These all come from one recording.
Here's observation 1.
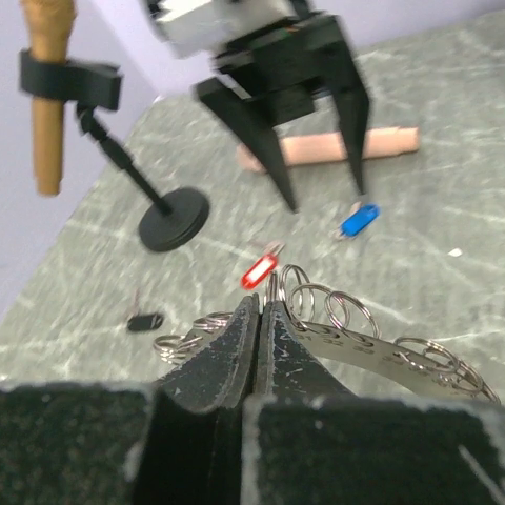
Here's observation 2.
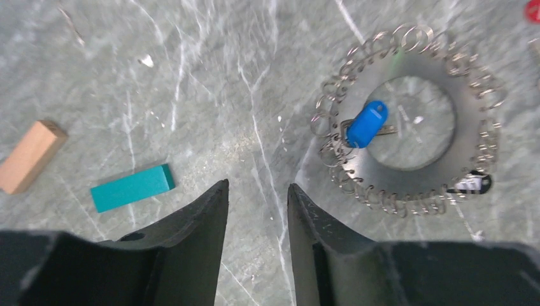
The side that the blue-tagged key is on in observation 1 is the right.
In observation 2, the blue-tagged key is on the right.
